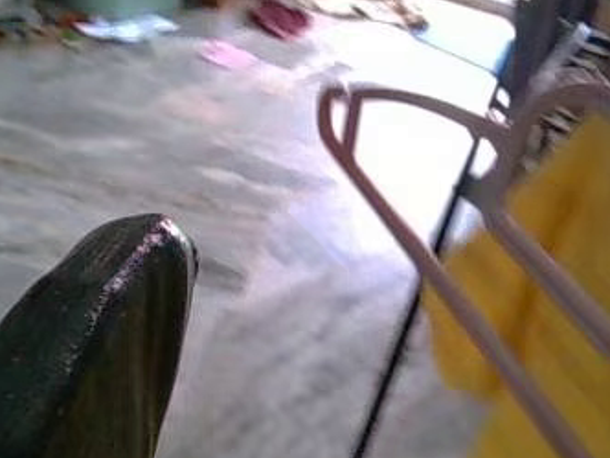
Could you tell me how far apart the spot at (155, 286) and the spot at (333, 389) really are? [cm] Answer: About 101.3 cm apart.
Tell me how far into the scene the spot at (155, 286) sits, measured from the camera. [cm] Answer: About 8.8 cm from the camera.
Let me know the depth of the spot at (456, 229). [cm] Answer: That's 77.5 cm.
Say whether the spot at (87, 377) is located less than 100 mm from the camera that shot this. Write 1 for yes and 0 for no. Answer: 1
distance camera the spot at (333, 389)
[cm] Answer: Depth: 107.4 cm.
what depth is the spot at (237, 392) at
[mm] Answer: 1046 mm.
